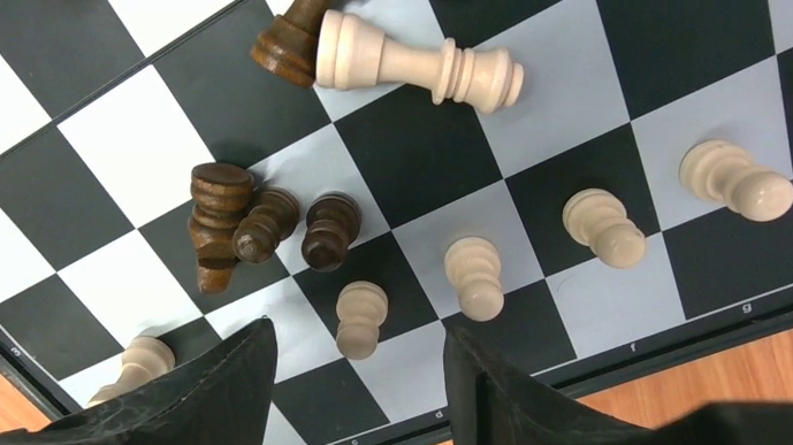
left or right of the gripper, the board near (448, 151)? right
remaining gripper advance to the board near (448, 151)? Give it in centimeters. approx. 3.2 cm
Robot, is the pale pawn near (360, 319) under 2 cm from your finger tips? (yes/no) yes
